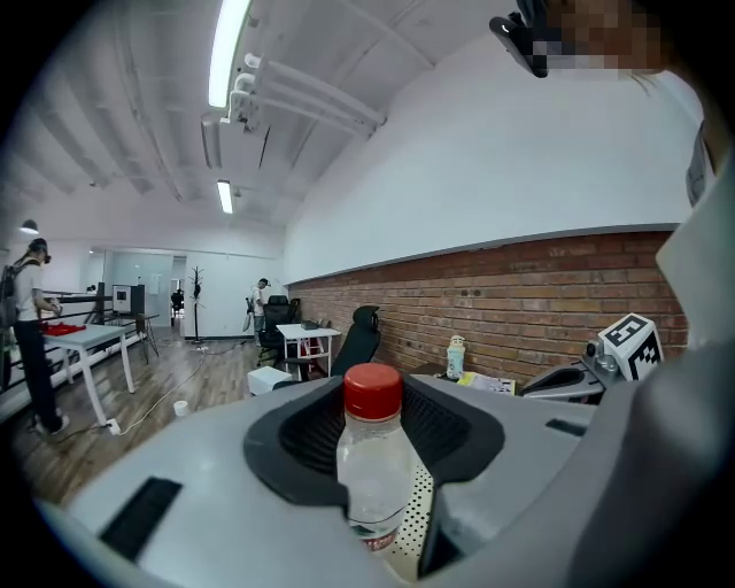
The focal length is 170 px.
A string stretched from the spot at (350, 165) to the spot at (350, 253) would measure 1.1 m.
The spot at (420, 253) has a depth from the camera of 1.0 m.
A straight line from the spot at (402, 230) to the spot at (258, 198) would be 3.6 m long.
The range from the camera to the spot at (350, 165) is 1.7 m.
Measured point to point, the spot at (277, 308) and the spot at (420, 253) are 2.9 m apart.
